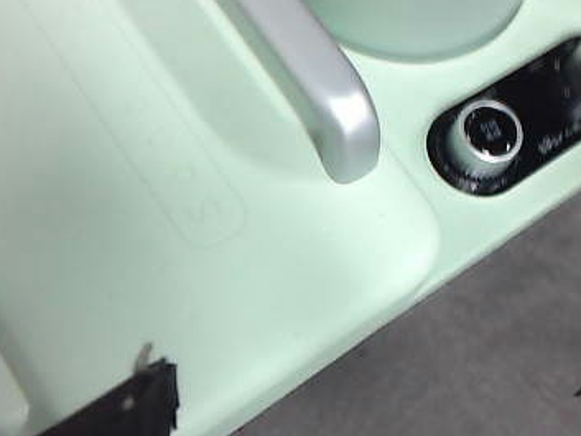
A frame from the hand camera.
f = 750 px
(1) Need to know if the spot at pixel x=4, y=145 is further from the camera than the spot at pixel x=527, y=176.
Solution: No.
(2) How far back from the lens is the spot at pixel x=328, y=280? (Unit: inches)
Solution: ~11.5 inches.
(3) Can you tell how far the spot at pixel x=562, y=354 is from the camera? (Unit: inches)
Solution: ~15.0 inches.
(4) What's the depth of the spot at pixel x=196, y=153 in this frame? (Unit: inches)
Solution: ~12.1 inches.
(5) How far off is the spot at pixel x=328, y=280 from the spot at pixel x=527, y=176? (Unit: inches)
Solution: ~4.9 inches.
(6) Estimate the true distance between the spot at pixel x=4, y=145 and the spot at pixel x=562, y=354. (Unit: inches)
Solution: ~11.1 inches.
